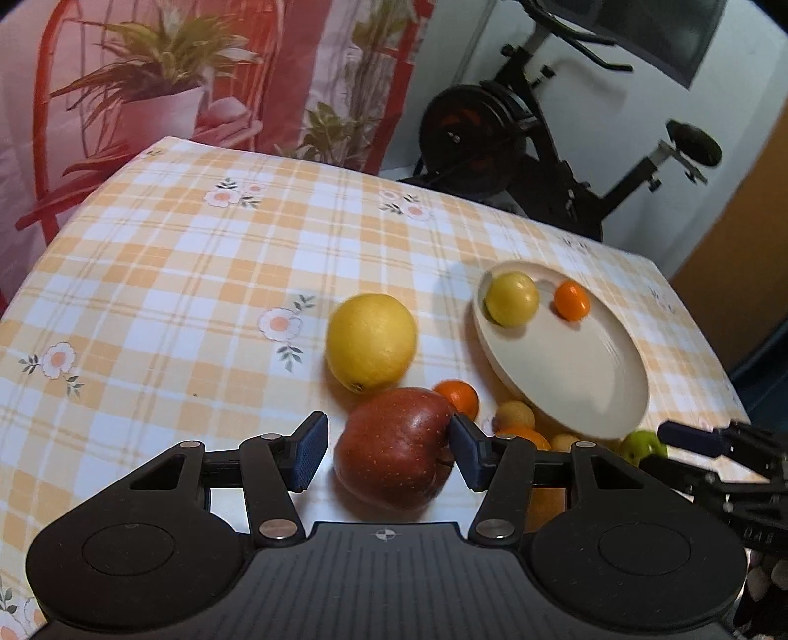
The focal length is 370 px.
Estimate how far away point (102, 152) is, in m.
0.345
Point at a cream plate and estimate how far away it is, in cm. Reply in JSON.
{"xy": [584, 372], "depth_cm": 30.4}
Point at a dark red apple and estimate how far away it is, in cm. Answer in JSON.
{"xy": [392, 456], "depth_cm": 14.1}
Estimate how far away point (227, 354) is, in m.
0.224
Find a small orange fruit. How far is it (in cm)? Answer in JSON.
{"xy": [466, 394], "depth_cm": 21.8}
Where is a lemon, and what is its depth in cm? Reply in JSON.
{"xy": [370, 336], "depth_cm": 20.4}
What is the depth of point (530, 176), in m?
1.190
